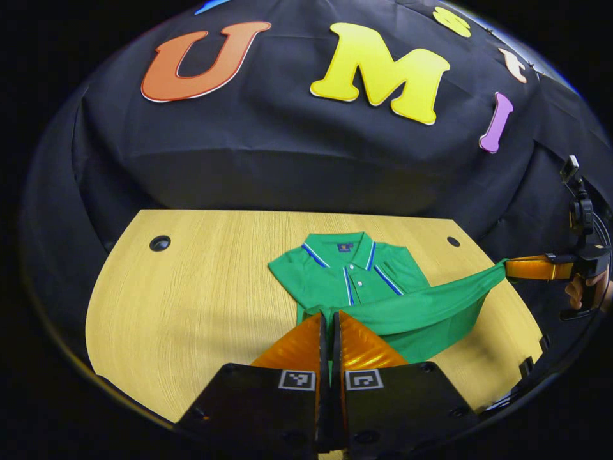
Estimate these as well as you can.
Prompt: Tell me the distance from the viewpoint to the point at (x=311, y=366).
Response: The z-distance from the camera to the point at (x=311, y=366) is 0.077 m.

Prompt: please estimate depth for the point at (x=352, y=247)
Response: The camera is separated from the point at (x=352, y=247) by 0.446 m.

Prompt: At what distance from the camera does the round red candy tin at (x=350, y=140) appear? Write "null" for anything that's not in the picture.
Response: null

